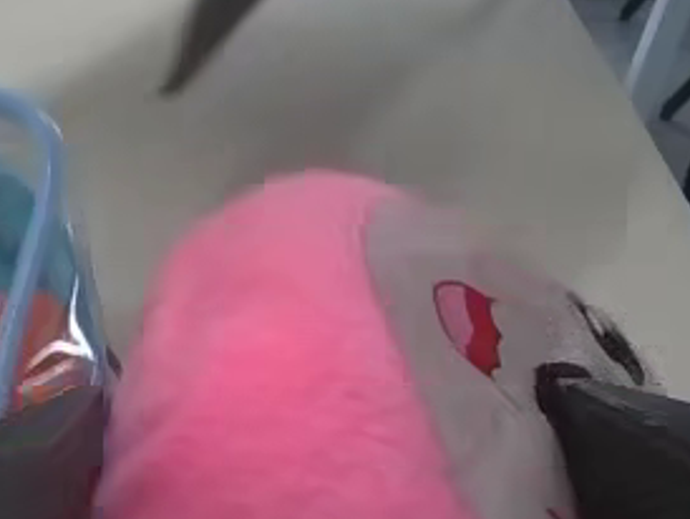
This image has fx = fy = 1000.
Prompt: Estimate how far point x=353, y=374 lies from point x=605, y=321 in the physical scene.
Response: 2.6 in.

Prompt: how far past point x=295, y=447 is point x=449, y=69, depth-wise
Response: 8.2 in.

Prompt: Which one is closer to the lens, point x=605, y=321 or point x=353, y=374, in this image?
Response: Point x=353, y=374.

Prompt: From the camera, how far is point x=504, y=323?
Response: 4.4 in.

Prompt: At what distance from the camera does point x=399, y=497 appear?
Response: 3.0 in.

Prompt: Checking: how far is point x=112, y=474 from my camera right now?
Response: 3.2 in.

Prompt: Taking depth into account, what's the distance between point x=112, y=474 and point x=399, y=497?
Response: 1.0 in.

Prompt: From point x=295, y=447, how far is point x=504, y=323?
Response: 1.6 in.

